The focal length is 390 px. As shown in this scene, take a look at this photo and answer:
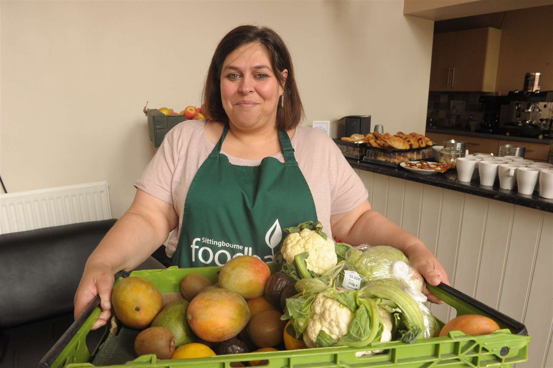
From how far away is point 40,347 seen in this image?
61.2 inches

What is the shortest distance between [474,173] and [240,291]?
1959 mm

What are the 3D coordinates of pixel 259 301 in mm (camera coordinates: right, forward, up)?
(-30, 687, -207)

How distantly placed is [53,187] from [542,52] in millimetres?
5130

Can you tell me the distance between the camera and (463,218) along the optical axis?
81.0 inches

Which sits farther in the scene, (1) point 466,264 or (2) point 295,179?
(1) point 466,264

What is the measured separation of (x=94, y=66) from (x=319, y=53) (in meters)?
1.55

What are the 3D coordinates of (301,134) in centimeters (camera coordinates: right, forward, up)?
(8, 127, 16)

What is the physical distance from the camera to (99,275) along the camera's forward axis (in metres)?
0.74

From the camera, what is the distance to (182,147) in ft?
3.84

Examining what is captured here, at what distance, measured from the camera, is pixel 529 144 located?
156 inches

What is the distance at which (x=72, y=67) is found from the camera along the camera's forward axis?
2.06 m

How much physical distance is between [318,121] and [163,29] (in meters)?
1.27

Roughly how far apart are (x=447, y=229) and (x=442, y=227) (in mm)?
30

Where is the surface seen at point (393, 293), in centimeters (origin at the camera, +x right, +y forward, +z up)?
(17, 57, -16)

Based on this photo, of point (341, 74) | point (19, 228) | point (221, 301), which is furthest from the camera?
point (341, 74)

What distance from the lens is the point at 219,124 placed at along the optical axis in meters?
1.26

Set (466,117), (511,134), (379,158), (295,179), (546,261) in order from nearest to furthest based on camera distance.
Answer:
1. (295,179)
2. (546,261)
3. (379,158)
4. (511,134)
5. (466,117)

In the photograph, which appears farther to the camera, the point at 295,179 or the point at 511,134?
the point at 511,134

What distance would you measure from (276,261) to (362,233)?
33 cm

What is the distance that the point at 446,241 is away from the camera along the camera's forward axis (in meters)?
2.16

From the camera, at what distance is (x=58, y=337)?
1.61m

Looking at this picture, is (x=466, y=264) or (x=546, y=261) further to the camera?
(x=466, y=264)
